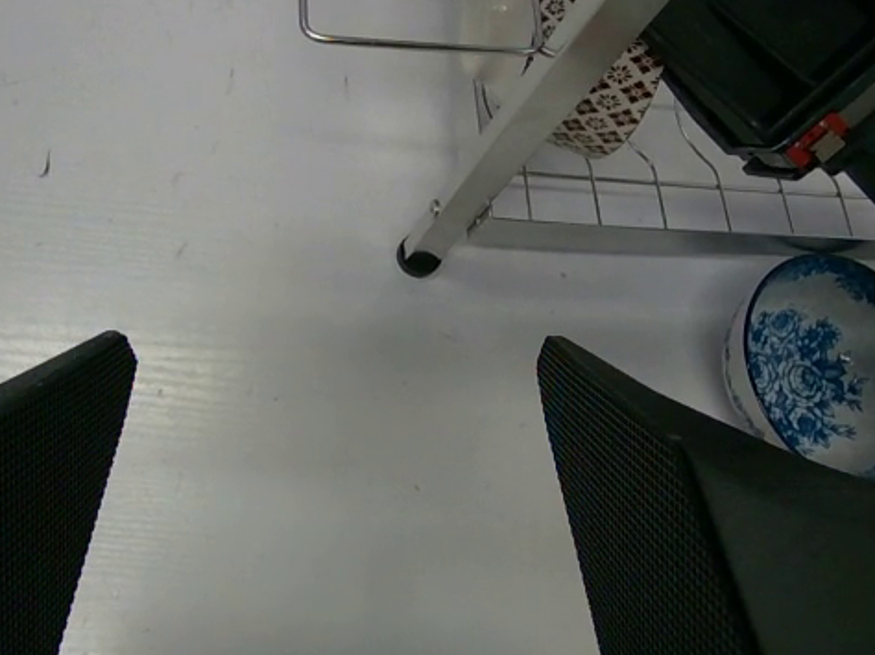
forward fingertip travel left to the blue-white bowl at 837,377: 4.9 inches.
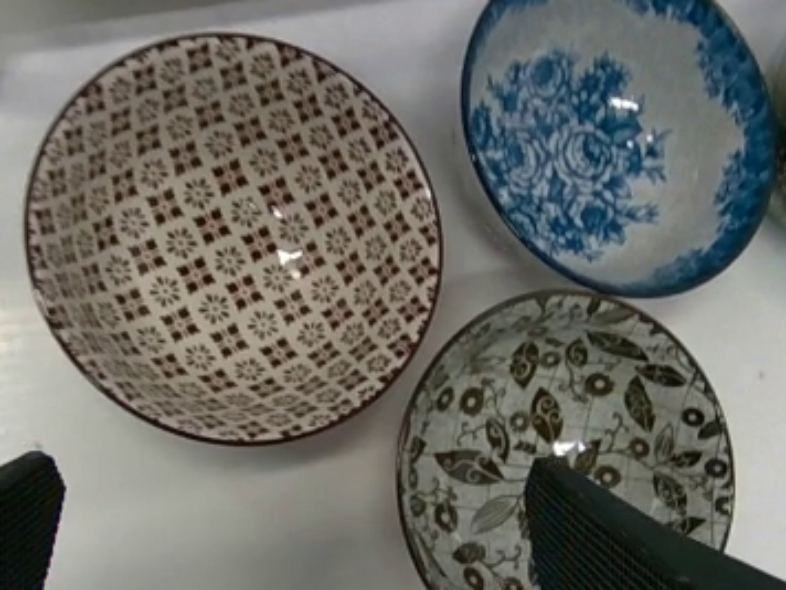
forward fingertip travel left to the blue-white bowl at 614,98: 8.1 inches.
